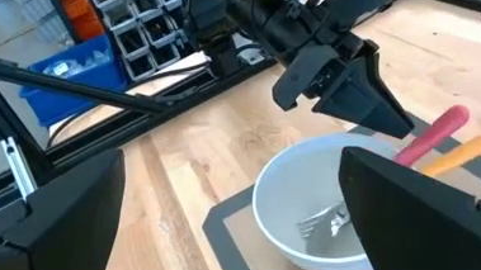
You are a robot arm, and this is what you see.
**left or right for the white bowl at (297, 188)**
right

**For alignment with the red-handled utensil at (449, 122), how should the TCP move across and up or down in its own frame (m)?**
0.202 to the right, 0.084 down

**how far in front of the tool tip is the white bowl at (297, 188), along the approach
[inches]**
10.8

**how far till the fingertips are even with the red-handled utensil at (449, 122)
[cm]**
21.1

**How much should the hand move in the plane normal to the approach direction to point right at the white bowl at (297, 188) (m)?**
0.101 to the right, 0.190 down

